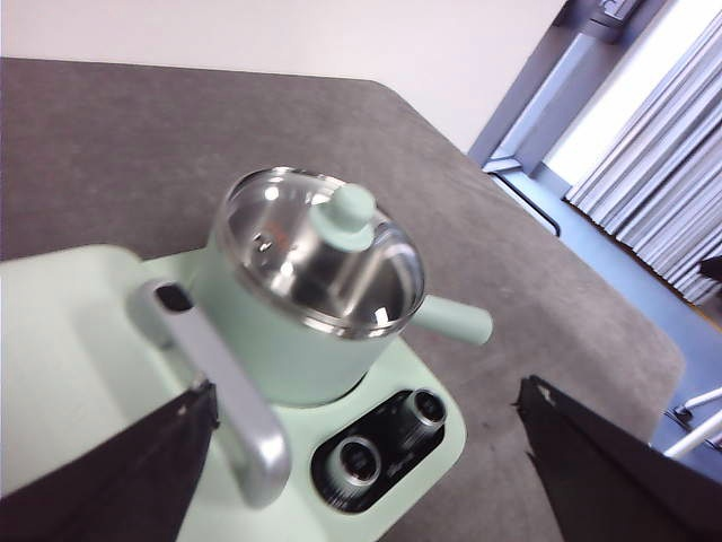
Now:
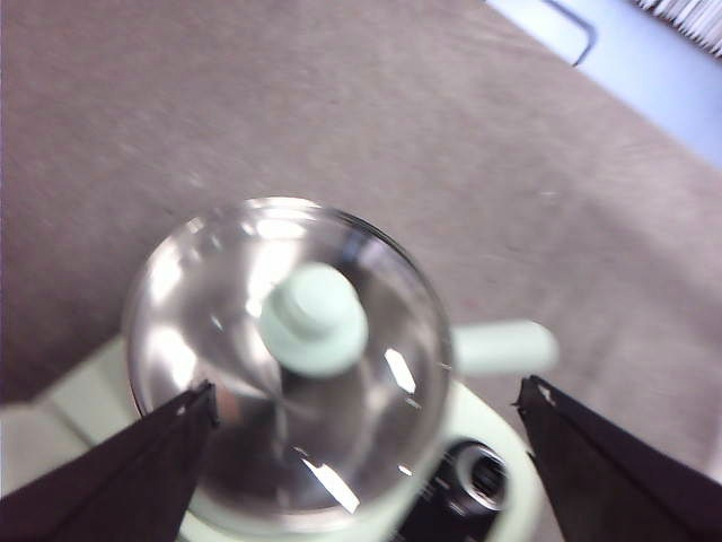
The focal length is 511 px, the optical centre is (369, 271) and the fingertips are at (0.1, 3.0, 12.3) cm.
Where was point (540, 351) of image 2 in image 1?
[481, 328]
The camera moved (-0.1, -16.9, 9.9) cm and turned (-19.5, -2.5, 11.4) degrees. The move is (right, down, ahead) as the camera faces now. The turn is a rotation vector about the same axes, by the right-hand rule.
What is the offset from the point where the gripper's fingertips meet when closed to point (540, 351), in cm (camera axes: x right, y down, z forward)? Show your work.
Match in image 1: (481, 328)
Lens distortion: small
With the camera's turn undone = (481, 328) rotated by (19.5, 2.5, -11.4) degrees = (500, 126)
Disparity in y = 126 − 351 = -225 px
Pixels from centre = 126 − 271 = -145 px
Depth = (focal length × move down − pixels from centre × move ahead) ÷ disparity = (511 × (-16.9) − (-145) × 9.9) ÷ (-225) = (-8635.9 − (-1435.5)) ÷ (-225) = -7200.4 ÷ (-225) = 32.0 cm
Right of the camera = (x − centre x) × depth ÷ focal length = (540 − 369) × 32.0 ÷ 511 = 10.7 cm
Down from the camera = (y − centre y) × depth ÷ focal length = (351 − 271) × 32.0 ÷ 511 = 5.0 cm
From the fingertips = (right, down, depth) − fingertips = (10.7, 5.0, 32.0) − (0.1, 3.0, 12.3) = (10.6, 2.0, 19.7) cm
Is that point where the fingertips would close? no
